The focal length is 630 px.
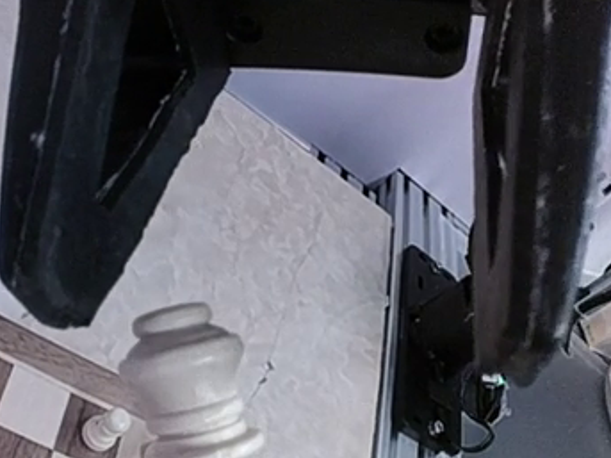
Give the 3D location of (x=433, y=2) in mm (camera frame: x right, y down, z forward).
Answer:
(26, -45, 118)

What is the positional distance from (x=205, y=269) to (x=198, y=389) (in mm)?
344

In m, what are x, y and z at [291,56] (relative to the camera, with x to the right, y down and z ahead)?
(-0.003, -0.038, 0.137)

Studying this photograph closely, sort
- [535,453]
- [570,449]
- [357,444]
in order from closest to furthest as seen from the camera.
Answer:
[357,444] → [535,453] → [570,449]

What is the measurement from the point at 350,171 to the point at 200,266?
0.320m

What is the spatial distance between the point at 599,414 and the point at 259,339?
517 mm

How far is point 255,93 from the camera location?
64.3 centimetres

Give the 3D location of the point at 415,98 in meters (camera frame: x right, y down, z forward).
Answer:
(0.114, -0.134, 0.634)

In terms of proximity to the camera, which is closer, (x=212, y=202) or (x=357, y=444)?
(x=357, y=444)

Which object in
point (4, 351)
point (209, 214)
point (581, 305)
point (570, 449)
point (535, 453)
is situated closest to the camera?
point (4, 351)

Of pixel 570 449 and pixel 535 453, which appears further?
pixel 570 449

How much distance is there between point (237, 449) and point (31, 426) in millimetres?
217

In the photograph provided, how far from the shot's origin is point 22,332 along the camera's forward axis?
270 mm

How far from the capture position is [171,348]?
0.238ft

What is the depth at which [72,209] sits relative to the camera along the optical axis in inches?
2.53

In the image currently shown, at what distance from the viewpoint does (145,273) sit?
1.230ft

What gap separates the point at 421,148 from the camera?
674 millimetres

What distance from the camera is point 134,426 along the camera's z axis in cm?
28.4

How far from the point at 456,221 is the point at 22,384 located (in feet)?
1.815

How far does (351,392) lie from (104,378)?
0.670 ft

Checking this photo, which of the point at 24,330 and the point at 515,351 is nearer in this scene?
the point at 515,351

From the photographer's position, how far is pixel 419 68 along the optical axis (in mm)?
135

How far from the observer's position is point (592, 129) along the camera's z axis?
5.5 centimetres
